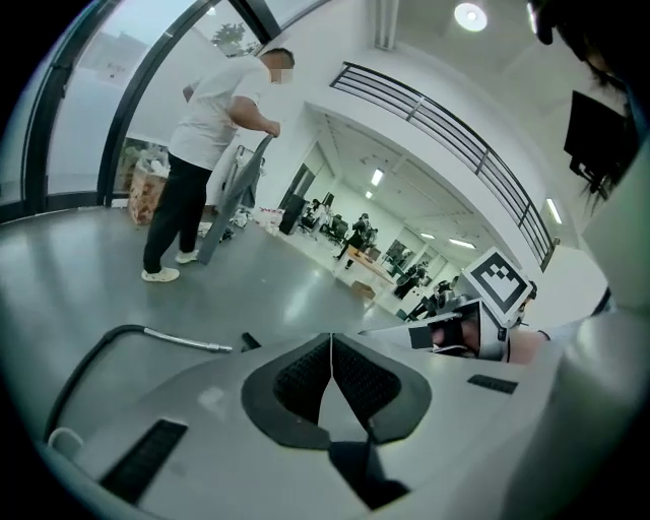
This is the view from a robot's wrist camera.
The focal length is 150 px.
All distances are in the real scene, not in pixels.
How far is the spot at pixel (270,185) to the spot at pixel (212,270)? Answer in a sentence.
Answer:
In the real scene, the spot at pixel (270,185) and the spot at pixel (212,270) are separated by 230 cm, point to point.
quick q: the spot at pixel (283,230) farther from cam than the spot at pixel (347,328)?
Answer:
Yes
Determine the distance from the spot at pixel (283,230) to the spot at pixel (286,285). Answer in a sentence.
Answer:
Going straight from the spot at pixel (283,230) to the spot at pixel (286,285) covers 263 cm.
